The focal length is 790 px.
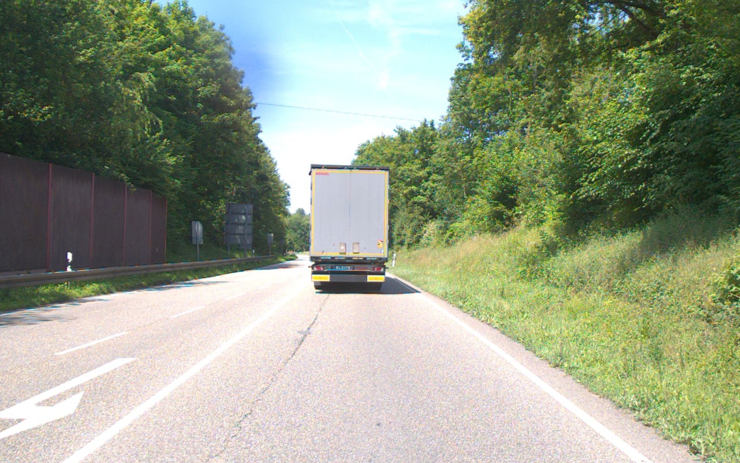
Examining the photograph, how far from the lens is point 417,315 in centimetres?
1752

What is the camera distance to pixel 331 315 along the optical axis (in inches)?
679

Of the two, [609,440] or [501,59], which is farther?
[501,59]

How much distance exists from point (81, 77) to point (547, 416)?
24.2 meters

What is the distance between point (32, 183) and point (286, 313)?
42.1 ft

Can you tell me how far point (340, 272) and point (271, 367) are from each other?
15882mm

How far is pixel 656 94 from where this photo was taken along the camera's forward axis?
63.2 feet

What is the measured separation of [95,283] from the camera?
2613 centimetres

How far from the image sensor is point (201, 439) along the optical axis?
6.13 meters

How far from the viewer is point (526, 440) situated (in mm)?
6208

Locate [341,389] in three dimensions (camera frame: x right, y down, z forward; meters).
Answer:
(-0.29, 1.59, 8.38)

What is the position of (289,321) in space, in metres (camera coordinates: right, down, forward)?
(-1.60, 1.70, 15.83)

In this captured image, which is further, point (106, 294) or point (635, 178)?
point (106, 294)

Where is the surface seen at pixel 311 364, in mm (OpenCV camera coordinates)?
(-742, 1615, 10132)

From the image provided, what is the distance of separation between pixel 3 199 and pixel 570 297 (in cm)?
1694

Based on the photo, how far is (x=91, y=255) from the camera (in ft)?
103

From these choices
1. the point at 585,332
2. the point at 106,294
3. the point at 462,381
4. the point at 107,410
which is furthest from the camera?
the point at 106,294

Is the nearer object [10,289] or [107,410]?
[107,410]

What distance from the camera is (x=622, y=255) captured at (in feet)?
56.9

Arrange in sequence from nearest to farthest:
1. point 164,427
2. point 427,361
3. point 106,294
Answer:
point 164,427
point 427,361
point 106,294

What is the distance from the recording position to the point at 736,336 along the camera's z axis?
33.6 feet

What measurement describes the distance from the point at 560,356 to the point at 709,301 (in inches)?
102

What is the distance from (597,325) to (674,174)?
5.48m
